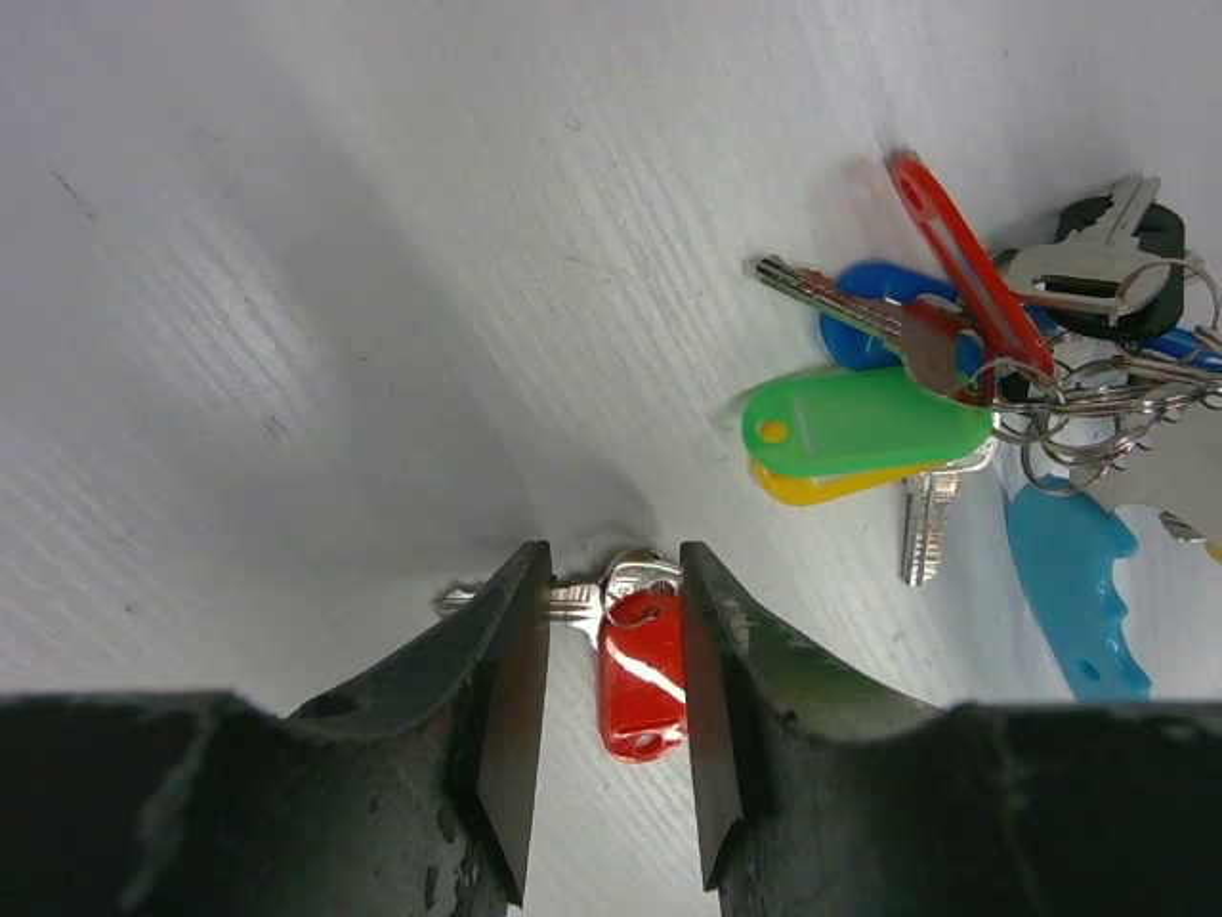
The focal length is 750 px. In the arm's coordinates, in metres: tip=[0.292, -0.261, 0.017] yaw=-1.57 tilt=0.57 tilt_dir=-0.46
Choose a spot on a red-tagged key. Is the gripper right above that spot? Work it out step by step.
Red-tagged key: pixel (642, 702)
Where the gripper would land: (603, 539)
Offset right in the picture: about 0.006 m
Offset up in the picture: about -0.038 m
Picture right, in the arm's axes = (cos(yaw), sin(yaw)) = (cos(-1.57), sin(-1.57)) = (0.001, -1.000)
Picture up, in the arm's axes = (-sin(yaw), cos(yaw)) = (1.000, 0.001)
Move = offset right * picture right + offset up * picture up = 0.006 * (0.001, -1.000) + (-0.038) * (1.000, 0.001) = (-0.038, -0.006) m
Goal = tip + move = (0.292, -0.261) + (-0.038, -0.006) = (0.254, -0.267) m
Length of the move = sqrt((-0.038)^2 + (-0.006)^2) = 0.038 m
Lined up (within 0.02 m)? 0.038 >= 0.02, so no
